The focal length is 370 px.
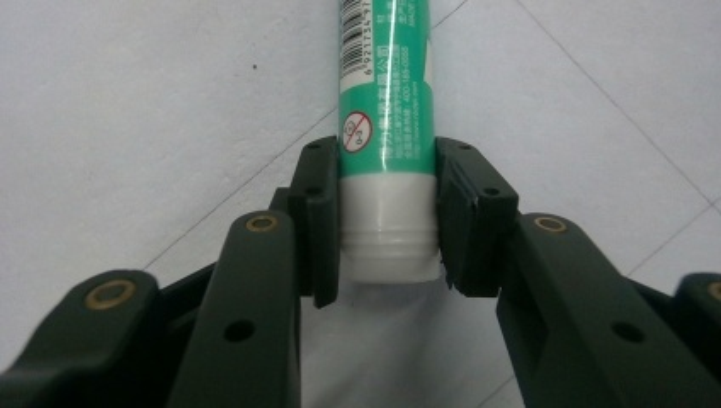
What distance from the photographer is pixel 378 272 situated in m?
0.081

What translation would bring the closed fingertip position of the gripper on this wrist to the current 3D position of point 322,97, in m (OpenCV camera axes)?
(-0.016, -0.027, 0.004)

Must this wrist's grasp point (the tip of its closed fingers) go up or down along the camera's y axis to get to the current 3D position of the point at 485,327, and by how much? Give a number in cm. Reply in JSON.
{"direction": "down", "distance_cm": 4.0}

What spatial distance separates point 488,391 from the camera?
0.104 metres

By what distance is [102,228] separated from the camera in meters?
0.111

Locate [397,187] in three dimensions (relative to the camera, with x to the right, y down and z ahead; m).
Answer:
(0.008, -0.004, 0.081)

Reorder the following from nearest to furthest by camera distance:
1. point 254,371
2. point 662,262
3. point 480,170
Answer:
1. point 254,371
2. point 480,170
3. point 662,262

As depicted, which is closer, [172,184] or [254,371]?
[254,371]

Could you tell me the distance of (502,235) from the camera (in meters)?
0.074

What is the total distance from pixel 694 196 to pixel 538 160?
4.5 centimetres

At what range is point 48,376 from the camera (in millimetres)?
45

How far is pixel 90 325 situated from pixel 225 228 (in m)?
0.058

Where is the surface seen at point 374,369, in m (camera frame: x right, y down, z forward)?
(0.004, 0.048, 0.106)

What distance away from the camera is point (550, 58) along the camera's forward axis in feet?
0.359

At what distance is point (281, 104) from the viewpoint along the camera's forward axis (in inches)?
4.39

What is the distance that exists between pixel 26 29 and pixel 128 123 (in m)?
0.045

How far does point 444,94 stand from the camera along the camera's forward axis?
0.110 meters

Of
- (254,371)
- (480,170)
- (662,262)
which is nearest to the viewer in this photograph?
(254,371)

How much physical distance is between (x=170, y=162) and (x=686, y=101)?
6.05 inches

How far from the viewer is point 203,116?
11.2 cm

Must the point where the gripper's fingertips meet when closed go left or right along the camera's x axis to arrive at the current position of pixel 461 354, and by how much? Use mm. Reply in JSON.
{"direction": "right", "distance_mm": 24}

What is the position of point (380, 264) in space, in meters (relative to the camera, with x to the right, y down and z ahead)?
(0.004, 0.013, 0.080)

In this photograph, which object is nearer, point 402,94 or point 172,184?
point 402,94

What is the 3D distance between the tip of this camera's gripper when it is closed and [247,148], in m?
0.041

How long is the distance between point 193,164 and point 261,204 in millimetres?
25

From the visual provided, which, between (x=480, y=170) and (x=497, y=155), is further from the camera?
(x=497, y=155)

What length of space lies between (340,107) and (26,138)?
0.102 metres
